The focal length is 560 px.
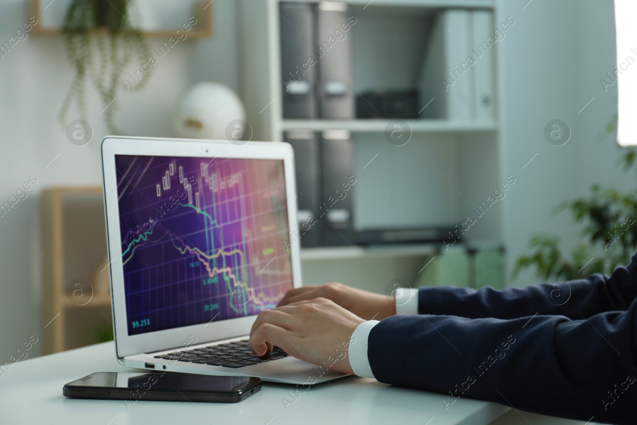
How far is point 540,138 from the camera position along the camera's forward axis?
239 cm

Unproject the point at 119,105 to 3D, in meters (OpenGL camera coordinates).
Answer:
(-0.75, 0.40, -2.09)

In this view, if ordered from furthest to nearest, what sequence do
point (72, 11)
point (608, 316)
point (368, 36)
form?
1. point (368, 36)
2. point (72, 11)
3. point (608, 316)

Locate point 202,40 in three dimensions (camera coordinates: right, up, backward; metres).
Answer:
(-0.46, 0.69, -2.23)

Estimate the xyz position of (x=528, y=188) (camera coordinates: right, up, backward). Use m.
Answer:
(0.90, 0.10, -2.40)

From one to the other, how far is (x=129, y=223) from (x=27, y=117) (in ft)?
4.77

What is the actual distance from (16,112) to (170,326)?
150 centimetres

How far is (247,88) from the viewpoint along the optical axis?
2.23 m

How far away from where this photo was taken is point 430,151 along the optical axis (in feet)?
7.88

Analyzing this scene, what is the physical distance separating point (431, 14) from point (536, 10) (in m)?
0.48

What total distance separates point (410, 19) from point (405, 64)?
0.18 metres

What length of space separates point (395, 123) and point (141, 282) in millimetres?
1482

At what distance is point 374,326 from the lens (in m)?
0.65

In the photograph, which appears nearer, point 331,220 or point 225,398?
point 225,398

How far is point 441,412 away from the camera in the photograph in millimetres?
552

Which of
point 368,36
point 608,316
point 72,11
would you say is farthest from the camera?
point 368,36

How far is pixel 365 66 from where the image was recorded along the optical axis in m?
2.31

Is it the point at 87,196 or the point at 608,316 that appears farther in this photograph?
the point at 87,196

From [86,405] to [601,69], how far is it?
225cm

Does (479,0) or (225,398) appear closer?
(225,398)

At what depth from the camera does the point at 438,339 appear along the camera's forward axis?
23.8 inches

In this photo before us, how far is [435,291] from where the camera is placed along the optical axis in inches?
33.2

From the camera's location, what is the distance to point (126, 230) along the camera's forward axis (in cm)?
75
